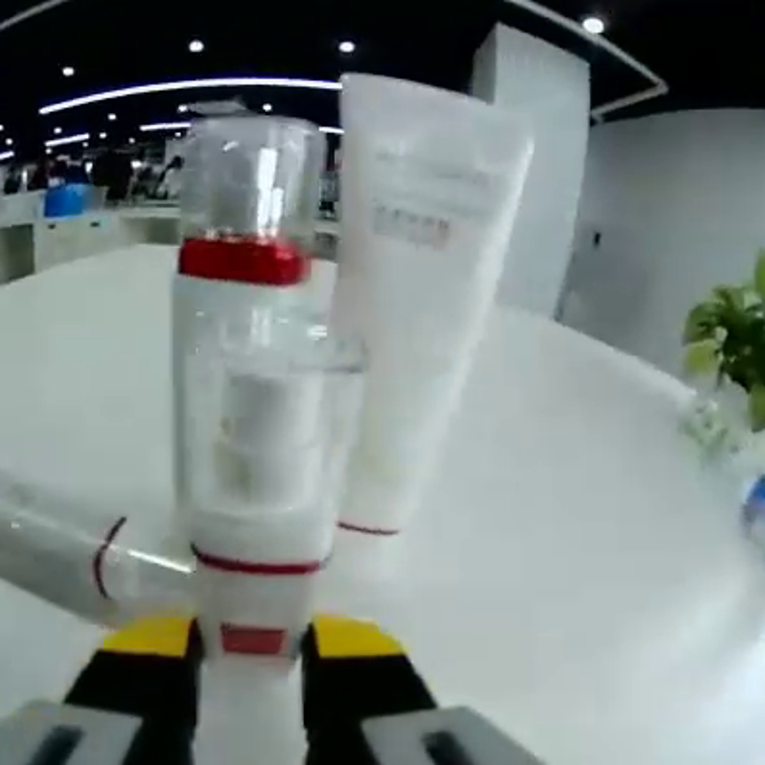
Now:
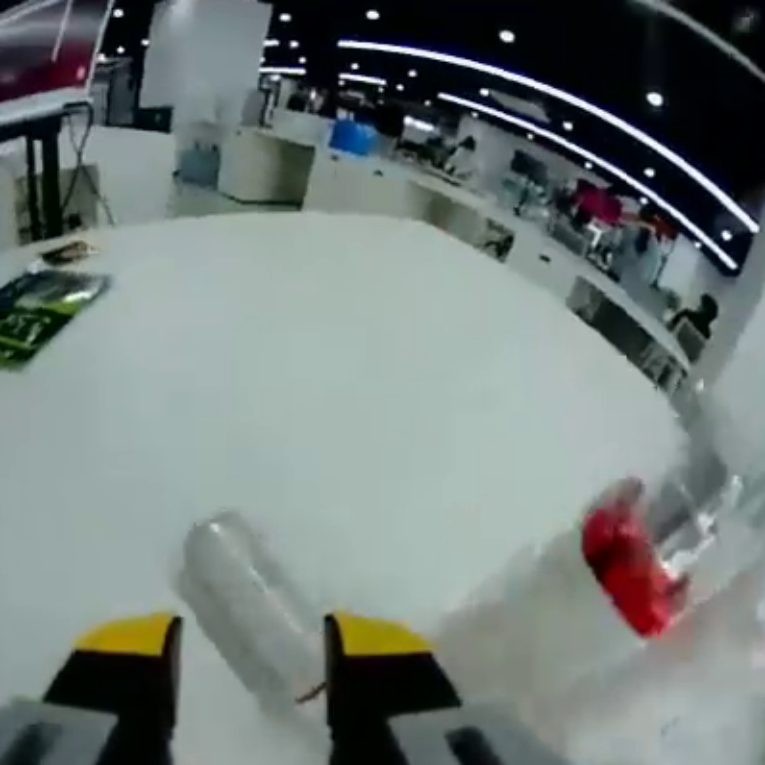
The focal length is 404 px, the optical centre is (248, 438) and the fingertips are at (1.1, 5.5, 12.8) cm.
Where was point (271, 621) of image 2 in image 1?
[37, 532]
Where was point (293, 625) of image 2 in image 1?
[50, 524]
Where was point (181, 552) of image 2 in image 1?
out of view
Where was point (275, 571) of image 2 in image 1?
[29, 492]
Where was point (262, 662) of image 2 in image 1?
[51, 563]
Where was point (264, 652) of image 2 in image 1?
[45, 560]
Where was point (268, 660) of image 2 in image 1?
[52, 566]
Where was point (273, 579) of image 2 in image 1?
[29, 498]
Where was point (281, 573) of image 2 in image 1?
[35, 491]
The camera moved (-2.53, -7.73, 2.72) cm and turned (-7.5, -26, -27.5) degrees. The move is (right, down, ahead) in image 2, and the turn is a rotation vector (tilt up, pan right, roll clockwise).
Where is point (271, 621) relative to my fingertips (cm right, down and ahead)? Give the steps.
In image 1: (37, 532)
Lens distortion: too large to triangulate
Estimated depth ≈ 14.0 cm
Right of the camera ≈ 0.9 cm
Down from the camera ≈ 6.9 cm
Offset = (right, down, depth) − fingertips = (0.9, 6.9, 14.0) − (1.1, 5.5, 12.8) = (-0.2, 1.4, 1.2) cm
If I closed now, would that point be between the fingertips? maybe
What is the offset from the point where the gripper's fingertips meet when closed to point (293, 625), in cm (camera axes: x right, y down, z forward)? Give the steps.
In image 1: (50, 524)
Lens distortion: too large to triangulate
Estimated depth ≈ 14.0 cm
Right of the camera ≈ 1.7 cm
Down from the camera ≈ 7.1 cm
Offset = (right, down, depth) − fingertips = (1.7, 7.1, 14.0) − (1.1, 5.5, 12.8) = (0.6, 1.6, 1.2) cm
If I closed now, would that point be between the fingertips? maybe
